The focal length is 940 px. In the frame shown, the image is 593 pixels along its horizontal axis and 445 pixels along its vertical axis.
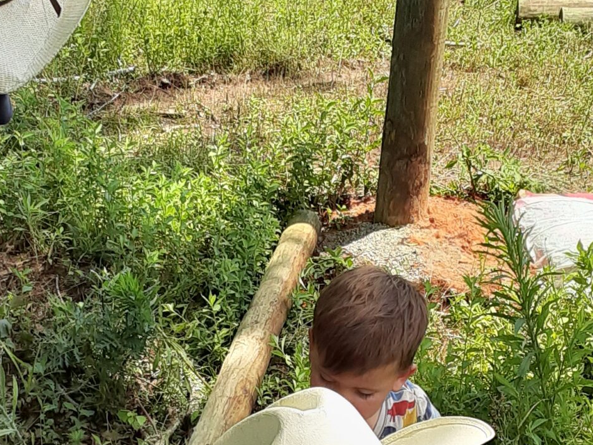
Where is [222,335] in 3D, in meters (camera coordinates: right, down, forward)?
(-0.32, 0.48, 4.00)

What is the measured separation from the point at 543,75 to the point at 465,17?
3.64ft

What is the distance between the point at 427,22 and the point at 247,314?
170 cm

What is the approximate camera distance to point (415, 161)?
4.89 metres

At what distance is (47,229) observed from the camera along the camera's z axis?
479 centimetres

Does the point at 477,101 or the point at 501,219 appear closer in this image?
the point at 501,219

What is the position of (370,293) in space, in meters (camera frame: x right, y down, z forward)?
(0.19, 0.19, 2.44)

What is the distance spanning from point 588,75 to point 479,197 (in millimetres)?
1956

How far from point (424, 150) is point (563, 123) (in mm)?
1657

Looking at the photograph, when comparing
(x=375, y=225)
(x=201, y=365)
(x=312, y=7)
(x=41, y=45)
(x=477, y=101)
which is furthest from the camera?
(x=312, y=7)

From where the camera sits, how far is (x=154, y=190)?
470 centimetres

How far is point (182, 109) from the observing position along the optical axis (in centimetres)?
622

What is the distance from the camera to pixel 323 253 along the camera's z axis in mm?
4777

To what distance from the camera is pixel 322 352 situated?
2396 mm

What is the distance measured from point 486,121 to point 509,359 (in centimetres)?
319

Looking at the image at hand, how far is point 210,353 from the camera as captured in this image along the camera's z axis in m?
4.04

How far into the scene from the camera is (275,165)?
16.8 feet

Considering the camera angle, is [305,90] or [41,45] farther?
[305,90]

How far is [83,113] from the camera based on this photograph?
19.5ft

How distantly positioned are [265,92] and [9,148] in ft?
6.16

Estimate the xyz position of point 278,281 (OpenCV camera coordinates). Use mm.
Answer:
(-81, 264, 4196)

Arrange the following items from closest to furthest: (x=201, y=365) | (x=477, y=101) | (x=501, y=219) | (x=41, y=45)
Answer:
(x=41, y=45), (x=501, y=219), (x=201, y=365), (x=477, y=101)

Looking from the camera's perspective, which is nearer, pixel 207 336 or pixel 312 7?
pixel 207 336
